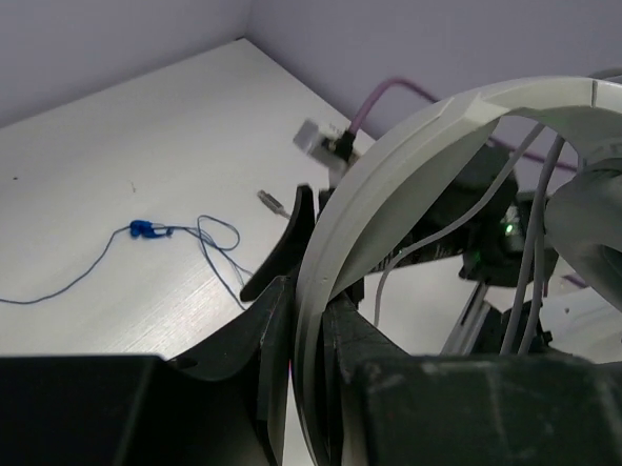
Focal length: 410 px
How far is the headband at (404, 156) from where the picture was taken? Depth: 4.4 inches.
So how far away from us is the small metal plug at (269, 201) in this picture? The small metal plug at (269, 201) sits about 26.6 inches away.
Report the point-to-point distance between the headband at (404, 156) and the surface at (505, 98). Best guess: 1.3 inches.
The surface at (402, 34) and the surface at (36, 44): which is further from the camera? The surface at (402, 34) is deeper.
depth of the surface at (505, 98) The depth is 4.3 inches.
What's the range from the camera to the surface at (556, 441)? About 1.1 inches.
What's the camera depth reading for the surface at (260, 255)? Roughly 24.4 inches from the viewpoint.
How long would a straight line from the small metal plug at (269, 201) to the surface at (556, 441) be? Straight line: 25.8 inches.
